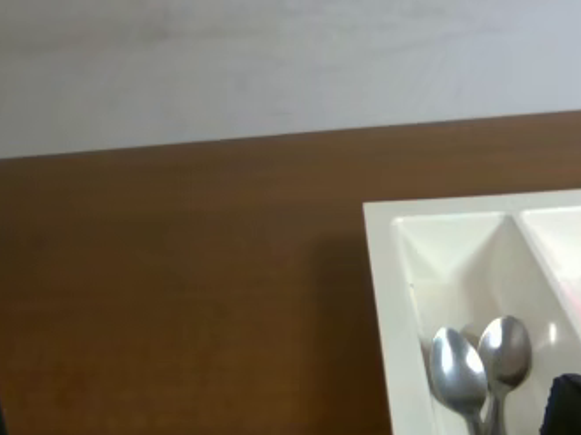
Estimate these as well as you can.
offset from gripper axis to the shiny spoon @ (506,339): right 11.9 cm; down 12.1 cm
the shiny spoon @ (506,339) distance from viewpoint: 29.8 cm
